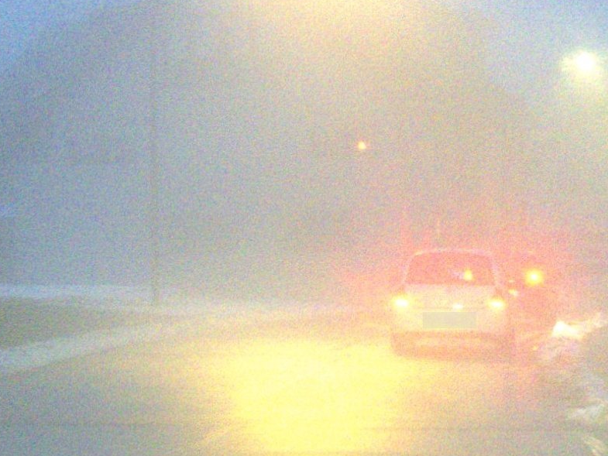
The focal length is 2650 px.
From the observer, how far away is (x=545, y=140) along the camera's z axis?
154 ft

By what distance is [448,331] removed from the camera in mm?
34448

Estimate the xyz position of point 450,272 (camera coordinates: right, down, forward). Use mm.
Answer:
(1899, 574, 34478)

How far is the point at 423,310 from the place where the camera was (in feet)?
113

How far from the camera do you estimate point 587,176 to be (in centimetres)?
4697

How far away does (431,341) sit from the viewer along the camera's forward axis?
34.4 m

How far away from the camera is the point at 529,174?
47023 millimetres

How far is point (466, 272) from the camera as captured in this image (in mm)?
34423

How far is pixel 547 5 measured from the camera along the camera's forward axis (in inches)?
1845

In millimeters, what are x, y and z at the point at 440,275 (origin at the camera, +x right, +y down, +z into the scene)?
(1773, 613, 34484)

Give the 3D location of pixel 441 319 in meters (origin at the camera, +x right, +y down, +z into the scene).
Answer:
(1.77, 1.18, 34.40)

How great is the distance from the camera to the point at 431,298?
34.4 m
